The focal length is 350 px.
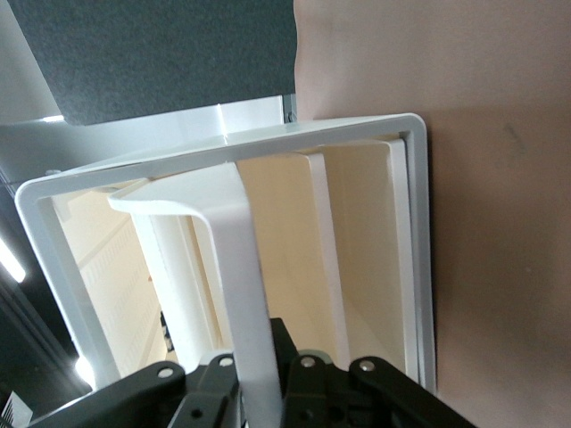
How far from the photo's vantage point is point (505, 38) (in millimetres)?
185

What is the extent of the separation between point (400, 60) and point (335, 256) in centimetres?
17.4

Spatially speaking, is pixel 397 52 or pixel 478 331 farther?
pixel 397 52

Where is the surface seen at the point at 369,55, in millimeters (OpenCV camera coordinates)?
(81, -161, 341)

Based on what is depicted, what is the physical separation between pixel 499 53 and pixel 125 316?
36.0cm

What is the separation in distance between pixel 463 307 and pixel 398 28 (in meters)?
0.232

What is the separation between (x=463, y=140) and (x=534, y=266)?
3.58 inches

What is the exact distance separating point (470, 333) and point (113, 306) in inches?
11.88

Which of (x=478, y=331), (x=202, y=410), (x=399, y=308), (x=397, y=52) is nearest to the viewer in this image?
(x=202, y=410)

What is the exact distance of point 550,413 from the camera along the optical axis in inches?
8.02

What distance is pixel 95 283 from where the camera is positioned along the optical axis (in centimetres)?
28.0

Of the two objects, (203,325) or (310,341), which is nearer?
(203,325)

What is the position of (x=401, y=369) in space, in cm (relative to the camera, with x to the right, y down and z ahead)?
(11.7, 15.7, 35.4)

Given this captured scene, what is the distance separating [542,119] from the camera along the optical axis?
0.567 feet

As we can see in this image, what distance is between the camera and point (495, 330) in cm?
23.7

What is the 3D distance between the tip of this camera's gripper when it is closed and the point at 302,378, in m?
0.060

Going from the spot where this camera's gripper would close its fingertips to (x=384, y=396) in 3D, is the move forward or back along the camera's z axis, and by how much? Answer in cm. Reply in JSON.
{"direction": "back", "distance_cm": 6.5}

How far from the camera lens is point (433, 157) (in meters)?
0.271

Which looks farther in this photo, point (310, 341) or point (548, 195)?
point (310, 341)

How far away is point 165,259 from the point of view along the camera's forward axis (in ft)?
0.832

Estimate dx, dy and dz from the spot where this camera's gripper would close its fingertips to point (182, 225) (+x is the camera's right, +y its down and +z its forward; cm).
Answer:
(-6.9, -5.7, 9.4)

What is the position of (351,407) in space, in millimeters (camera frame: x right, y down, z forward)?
(19, 59, 107)

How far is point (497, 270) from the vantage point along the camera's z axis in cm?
22.4

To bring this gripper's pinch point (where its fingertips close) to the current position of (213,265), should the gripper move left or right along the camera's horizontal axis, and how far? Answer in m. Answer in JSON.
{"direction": "left", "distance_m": 0.048}

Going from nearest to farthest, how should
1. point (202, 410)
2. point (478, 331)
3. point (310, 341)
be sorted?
point (202, 410)
point (478, 331)
point (310, 341)

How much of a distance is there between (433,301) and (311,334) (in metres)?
0.165

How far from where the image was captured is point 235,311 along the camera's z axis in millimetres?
117
